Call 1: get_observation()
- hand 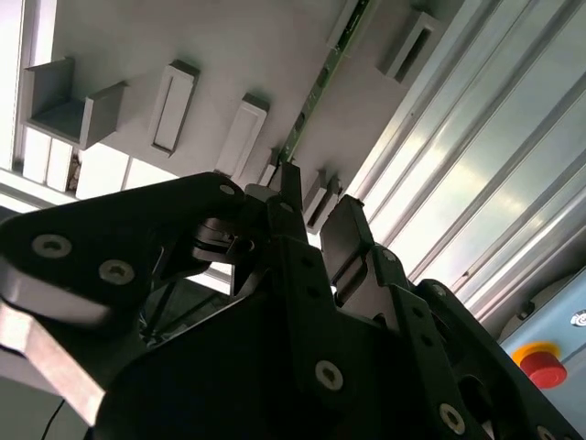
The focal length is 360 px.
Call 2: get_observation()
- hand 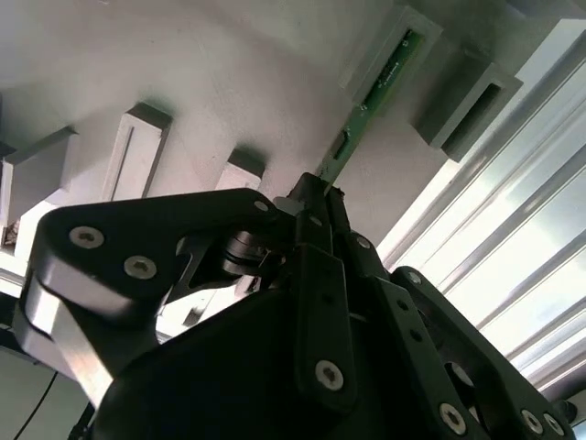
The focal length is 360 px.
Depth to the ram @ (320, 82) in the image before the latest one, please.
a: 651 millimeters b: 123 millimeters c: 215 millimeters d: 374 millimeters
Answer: c
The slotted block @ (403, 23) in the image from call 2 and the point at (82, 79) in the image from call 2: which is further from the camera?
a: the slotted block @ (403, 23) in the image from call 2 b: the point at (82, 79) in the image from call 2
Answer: b
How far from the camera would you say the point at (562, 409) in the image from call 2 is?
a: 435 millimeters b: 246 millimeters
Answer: b
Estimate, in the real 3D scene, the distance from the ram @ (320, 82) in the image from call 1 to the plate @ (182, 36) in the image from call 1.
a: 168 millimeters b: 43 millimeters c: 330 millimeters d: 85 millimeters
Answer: d
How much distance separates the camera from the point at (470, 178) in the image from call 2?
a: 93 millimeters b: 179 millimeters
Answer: b
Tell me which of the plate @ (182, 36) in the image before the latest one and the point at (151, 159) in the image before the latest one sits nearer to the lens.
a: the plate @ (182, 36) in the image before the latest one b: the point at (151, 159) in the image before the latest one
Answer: a
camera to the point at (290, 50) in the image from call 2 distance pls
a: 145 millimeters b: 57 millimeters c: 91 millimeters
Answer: a
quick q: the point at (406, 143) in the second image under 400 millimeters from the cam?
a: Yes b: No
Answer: a
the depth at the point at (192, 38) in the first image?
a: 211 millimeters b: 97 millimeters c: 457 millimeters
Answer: a
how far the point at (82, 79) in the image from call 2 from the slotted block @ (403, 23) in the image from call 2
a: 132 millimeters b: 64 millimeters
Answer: a
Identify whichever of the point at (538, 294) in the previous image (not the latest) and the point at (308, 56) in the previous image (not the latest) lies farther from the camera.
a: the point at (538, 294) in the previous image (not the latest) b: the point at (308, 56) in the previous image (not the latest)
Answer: a
